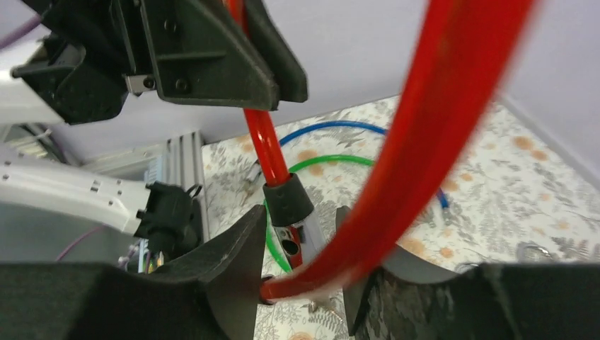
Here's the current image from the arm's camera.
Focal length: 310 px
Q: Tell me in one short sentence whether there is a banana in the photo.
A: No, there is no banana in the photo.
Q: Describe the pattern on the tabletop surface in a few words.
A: Floral print with orange blossoms
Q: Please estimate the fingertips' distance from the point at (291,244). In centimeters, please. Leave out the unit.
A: 2.1
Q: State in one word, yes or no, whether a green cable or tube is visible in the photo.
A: Yes
